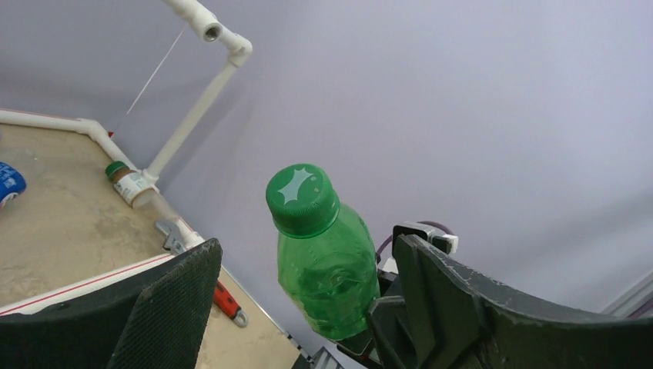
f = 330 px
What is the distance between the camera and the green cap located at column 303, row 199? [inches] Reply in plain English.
From the viewpoint of this photo, the green cap located at column 303, row 199 is 5.7 inches away.

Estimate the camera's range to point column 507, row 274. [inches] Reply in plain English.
Along the camera's viewing axis, point column 507, row 274 is 24.2 inches out.

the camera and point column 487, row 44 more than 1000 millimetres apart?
No.

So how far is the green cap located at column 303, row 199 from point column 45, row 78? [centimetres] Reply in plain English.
The real-world distance between the green cap located at column 303, row 199 and point column 45, row 78 is approximately 73.3 centimetres.

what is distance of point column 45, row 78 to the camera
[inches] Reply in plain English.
Point column 45, row 78 sits 24.2 inches from the camera.

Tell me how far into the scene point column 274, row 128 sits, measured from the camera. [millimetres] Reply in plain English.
Measured from the camera, point column 274, row 128 is 725 millimetres away.

